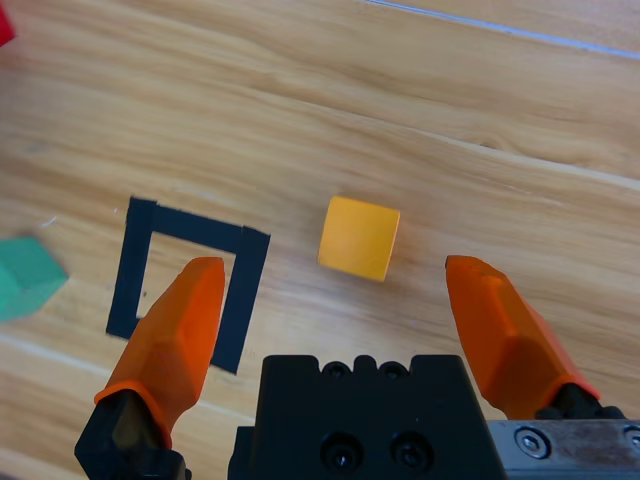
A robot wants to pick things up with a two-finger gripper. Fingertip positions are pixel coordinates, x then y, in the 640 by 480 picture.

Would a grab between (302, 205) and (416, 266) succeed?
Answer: Yes

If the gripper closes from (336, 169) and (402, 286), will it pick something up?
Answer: Yes

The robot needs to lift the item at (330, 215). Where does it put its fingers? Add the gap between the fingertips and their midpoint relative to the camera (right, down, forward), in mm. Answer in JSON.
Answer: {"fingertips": [[311, 223], [408, 245]], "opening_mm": 61, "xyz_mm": [24, -9, 242]}

